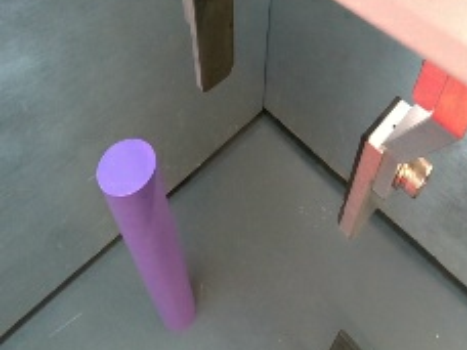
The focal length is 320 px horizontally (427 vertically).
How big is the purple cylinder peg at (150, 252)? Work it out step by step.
True size ≈ 14.4 cm
Opposite edges: (118, 141), (173, 328)
Apparent size = sqrt((173 - 118)^2 + (328 - 141)^2) = 195 px
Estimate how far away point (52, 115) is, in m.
0.292
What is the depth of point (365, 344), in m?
0.282
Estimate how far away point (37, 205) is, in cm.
28.8
